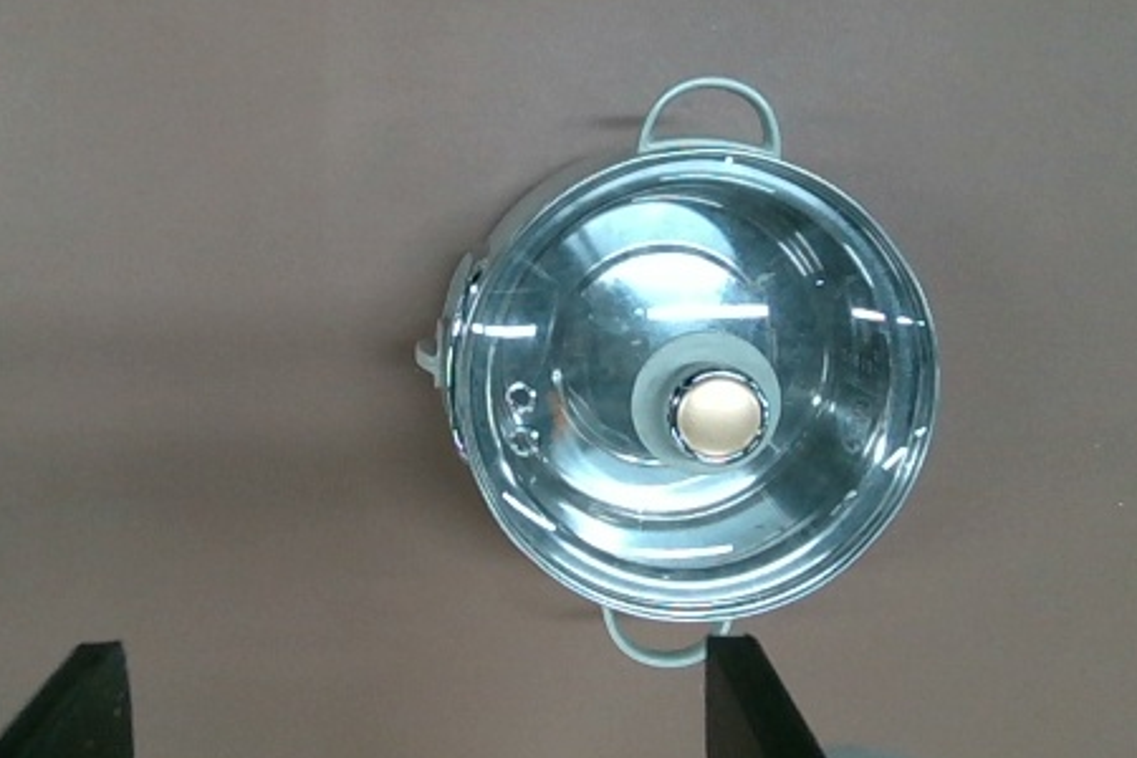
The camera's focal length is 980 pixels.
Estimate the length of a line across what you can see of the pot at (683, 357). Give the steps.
Actual size ≈ 24.6 cm
Opposite edges: (503, 524), (880, 231)
Size in the image = √((880 − 503)² + (524 − 231)²) = 477 px
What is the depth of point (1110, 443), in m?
0.611
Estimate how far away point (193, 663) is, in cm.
64.0
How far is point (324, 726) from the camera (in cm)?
64.2
